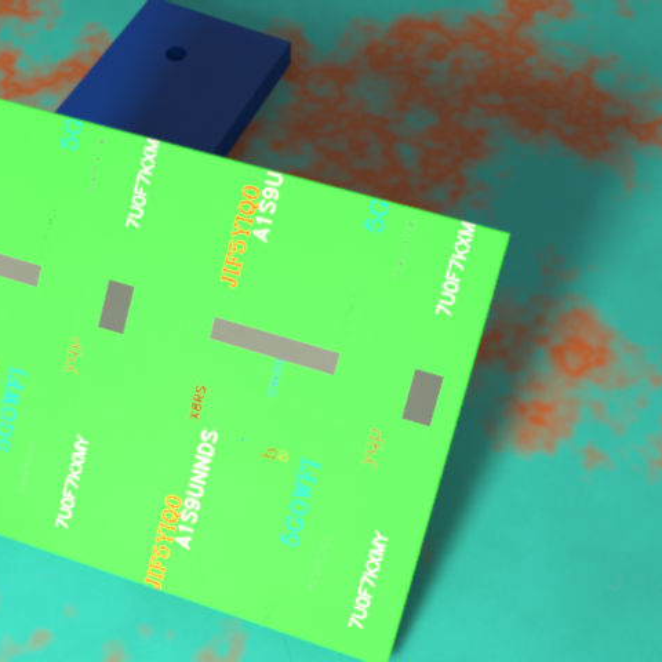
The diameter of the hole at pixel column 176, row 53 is 1 centimetre.
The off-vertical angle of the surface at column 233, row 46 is 90°.
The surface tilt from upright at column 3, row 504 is 51°.
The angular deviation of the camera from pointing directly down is 32°.
